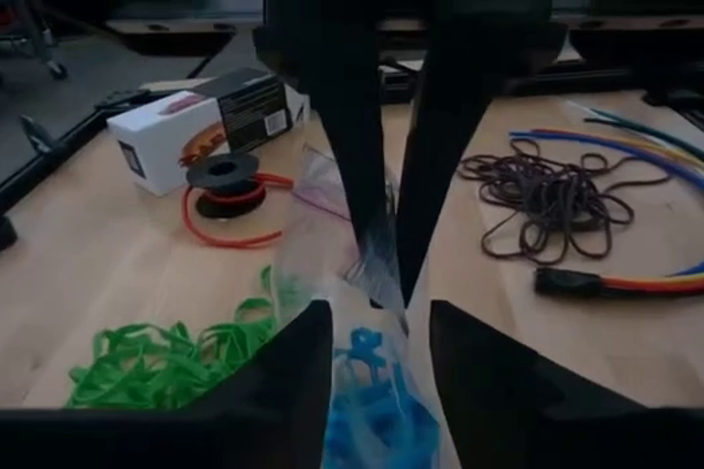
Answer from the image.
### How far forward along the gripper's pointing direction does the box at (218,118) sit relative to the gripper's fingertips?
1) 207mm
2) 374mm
2

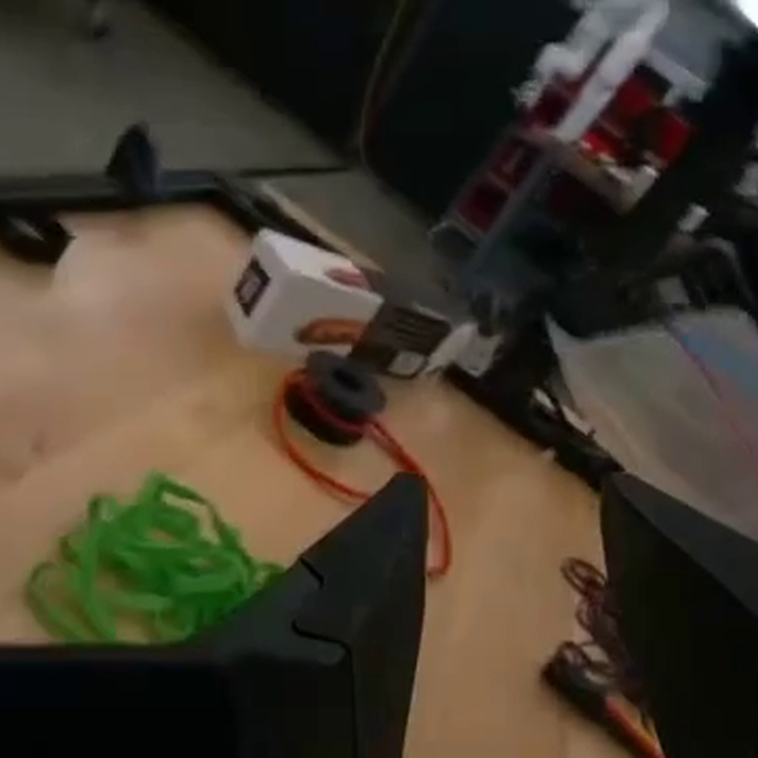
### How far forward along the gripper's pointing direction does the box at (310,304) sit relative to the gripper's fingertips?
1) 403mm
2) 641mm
1

